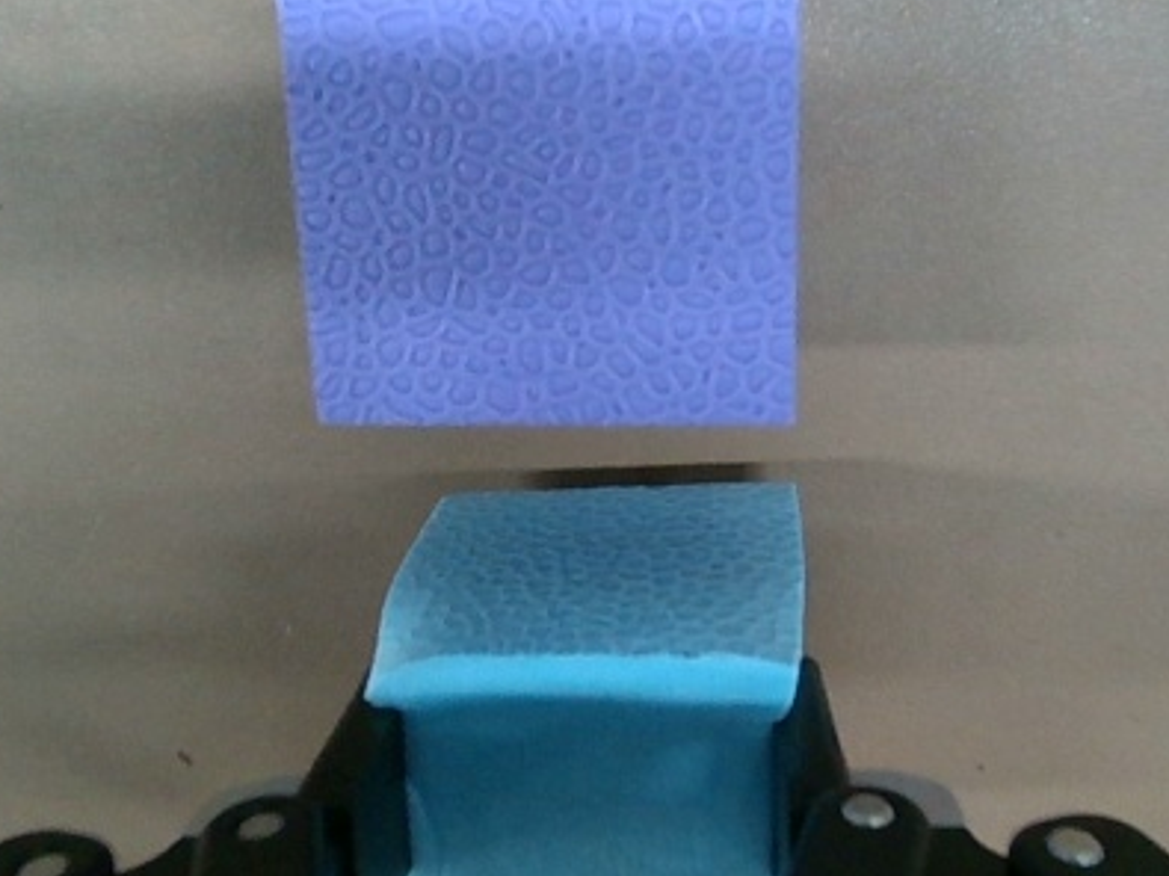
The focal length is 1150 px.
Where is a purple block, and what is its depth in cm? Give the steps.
Position in the image: (551, 176)
Edge pixels: (294, 173), (797, 173)
Size in the image = 797 - 294 = 503 px
Physical size ≈ 5.8 cm
Depth = focal length * physical size / size in the image = 1150 * 5.8 / 503 = 13.3 cm
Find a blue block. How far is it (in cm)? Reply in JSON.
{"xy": [584, 631], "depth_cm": 14.1}
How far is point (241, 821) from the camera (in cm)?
12.2
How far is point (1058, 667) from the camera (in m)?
0.210
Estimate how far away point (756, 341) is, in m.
0.135
